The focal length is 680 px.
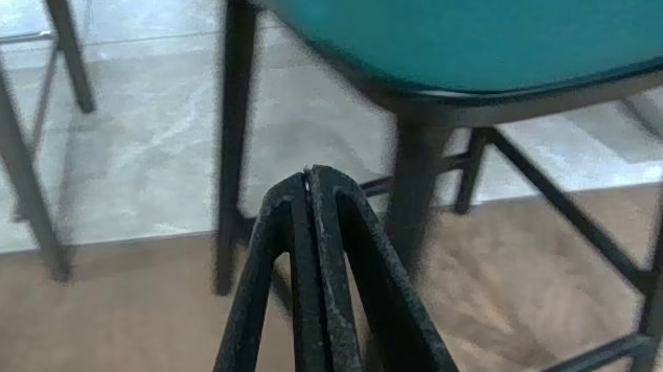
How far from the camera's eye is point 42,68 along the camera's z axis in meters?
1.367

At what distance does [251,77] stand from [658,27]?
404mm

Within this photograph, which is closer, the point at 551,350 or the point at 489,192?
the point at 551,350

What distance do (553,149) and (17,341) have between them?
0.922 m

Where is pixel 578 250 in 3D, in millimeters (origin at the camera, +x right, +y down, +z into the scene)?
(366, 98, 1050)

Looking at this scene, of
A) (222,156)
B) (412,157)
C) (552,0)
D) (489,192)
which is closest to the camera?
(552,0)

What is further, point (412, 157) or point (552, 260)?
point (552, 260)

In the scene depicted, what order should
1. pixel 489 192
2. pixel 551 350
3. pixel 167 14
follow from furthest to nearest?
pixel 167 14, pixel 489 192, pixel 551 350

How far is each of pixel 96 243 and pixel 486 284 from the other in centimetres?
58.6

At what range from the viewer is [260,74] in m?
1.371

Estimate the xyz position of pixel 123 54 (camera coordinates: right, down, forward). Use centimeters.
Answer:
(-44.2, -27.9, 140.8)

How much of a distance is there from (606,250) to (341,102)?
63.7 cm

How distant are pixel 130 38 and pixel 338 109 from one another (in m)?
0.515

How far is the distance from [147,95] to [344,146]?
1.335 feet

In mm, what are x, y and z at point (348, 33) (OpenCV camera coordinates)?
(8, -83, 376)

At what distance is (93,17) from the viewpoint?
152.6 cm

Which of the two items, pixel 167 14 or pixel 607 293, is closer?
pixel 607 293

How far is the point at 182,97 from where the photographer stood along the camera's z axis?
1.299 m

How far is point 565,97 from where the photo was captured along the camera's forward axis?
39.9 centimetres

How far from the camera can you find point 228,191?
2.625 ft

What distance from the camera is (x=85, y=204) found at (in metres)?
1.076

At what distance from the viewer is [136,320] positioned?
2.990 ft

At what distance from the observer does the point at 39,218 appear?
0.869m
